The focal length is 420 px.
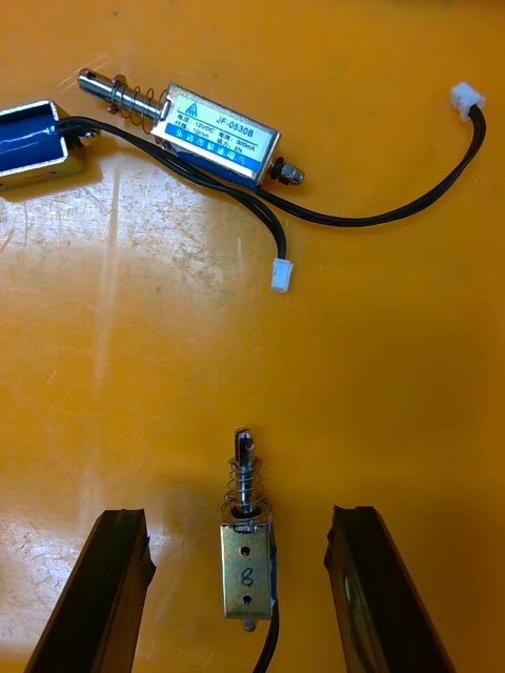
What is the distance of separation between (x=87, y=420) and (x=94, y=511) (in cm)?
3.0

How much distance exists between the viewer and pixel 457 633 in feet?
0.431

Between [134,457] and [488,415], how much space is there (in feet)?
0.354

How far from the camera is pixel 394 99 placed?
0.113m

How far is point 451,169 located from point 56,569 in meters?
0.170

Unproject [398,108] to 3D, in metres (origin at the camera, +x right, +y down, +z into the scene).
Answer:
(0.043, -0.060, 0.113)

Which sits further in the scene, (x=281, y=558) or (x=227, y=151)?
(x=281, y=558)

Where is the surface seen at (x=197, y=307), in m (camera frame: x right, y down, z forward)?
(-0.013, -0.005, 0.120)

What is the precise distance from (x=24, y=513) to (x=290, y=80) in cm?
15.1

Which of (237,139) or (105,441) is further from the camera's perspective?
(105,441)

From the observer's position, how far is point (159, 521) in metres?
0.128

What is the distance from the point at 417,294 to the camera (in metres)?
0.119

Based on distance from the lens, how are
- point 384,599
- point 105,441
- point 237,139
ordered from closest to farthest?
1. point 384,599
2. point 237,139
3. point 105,441

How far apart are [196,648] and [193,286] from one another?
0.117m

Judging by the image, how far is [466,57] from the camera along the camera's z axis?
11.1cm

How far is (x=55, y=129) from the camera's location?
0.336 ft

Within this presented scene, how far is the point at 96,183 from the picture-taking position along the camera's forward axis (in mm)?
117

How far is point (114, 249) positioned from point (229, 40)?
0.066m

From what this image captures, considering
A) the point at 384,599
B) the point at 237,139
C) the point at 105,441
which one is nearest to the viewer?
the point at 384,599

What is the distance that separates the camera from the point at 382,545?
87 mm

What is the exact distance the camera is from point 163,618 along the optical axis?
13.2cm

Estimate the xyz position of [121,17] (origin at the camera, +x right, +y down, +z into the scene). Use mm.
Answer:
(-33, -84, 111)

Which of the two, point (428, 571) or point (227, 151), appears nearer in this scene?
point (227, 151)
